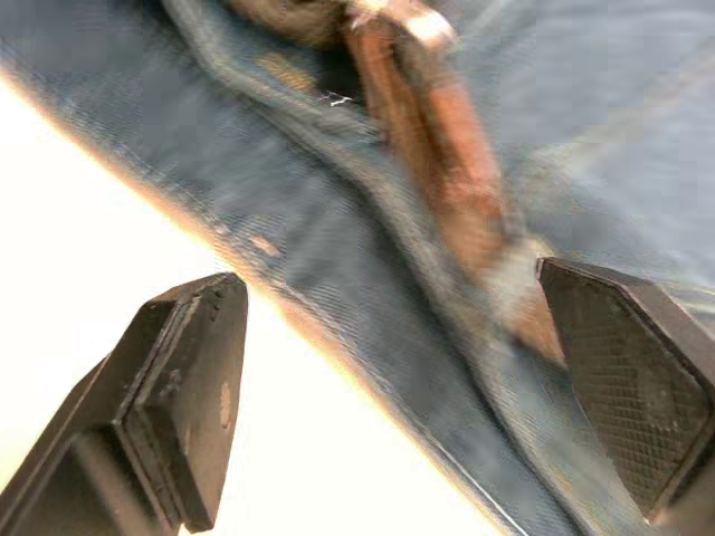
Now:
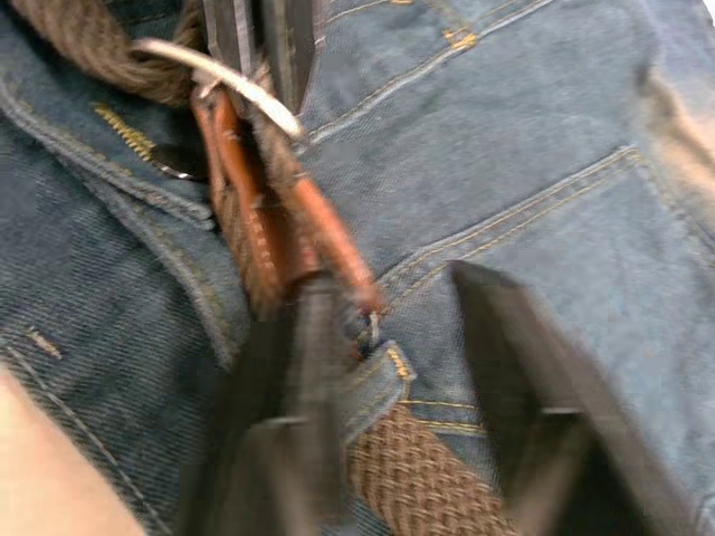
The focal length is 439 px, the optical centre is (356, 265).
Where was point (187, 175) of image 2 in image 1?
[347, 99]
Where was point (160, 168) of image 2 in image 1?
[323, 97]
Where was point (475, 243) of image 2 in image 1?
[590, 141]
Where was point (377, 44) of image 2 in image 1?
out of view
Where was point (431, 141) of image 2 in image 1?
[533, 54]
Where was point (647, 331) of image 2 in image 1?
out of view
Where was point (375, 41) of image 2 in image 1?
out of view
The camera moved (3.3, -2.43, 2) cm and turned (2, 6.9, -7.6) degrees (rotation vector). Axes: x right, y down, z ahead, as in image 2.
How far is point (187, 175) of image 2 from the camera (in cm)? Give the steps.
Same point in image 1: (347, 99)
Lens distortion: small
Corrected for the turn = (347, 99) rotated by (-2, -6.9, 7.6) degrees = (315, 112)
Shift in x = 315 - 187 = 128 px
Pixels from centre = 315 - 356 = -41 px
Depth = (focal length * move right - pixels from centre * move ahead) / shift = (439 * 3.3 - (-41) * 2) / 128 = (1448.7 - (-82)) / 128 = 1530.7 / 128 = 12.0 cm
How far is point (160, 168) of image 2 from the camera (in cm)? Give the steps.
Same point in image 1: (323, 97)
Lens distortion: small
Corrected for the turn = (323, 97) rotated by (-2, -6.9, 7.6) degrees = (292, 106)
Shift in x = 292 - 160 = 132 px
Pixels from centre = 292 - 356 = -64 px
Depth = (focal length * move right - pixels from centre * move ahead) / shift = (439 * 3.3 - (-64) * 2) / 132 = (1448.7 - (-128)) / 132 = 1576.7 / 132 = 11.9 cm
